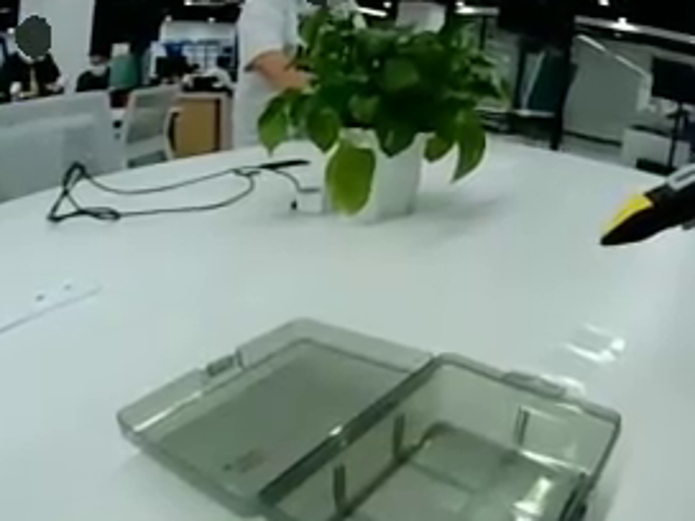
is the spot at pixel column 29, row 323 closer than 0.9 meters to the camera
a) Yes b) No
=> a) Yes
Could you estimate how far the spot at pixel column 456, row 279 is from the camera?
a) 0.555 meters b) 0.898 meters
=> a) 0.555 meters
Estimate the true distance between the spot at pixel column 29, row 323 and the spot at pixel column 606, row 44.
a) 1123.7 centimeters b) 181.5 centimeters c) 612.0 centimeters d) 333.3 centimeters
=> c) 612.0 centimeters
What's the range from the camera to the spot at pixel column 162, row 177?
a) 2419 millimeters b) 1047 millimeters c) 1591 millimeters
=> b) 1047 millimeters
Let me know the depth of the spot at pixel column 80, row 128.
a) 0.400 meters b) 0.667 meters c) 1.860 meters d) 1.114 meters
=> d) 1.114 meters
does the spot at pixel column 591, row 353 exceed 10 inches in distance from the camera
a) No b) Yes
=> b) Yes
